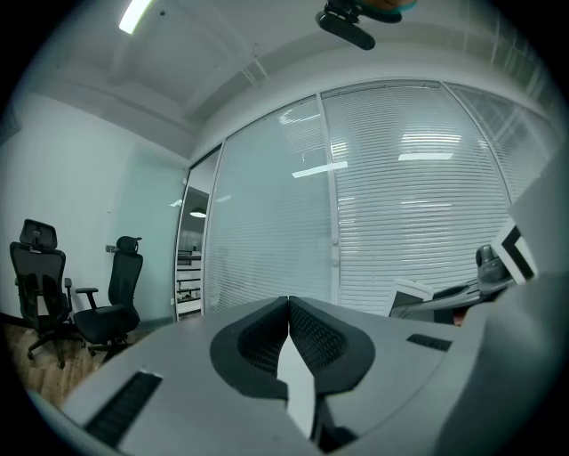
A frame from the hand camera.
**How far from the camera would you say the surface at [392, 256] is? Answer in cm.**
50.8

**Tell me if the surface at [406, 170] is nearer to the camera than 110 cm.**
Yes.

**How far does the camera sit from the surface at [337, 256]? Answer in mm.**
610

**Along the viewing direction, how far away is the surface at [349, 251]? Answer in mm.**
599

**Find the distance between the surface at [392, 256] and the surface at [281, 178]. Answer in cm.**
75.5

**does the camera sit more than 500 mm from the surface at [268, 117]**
Yes.

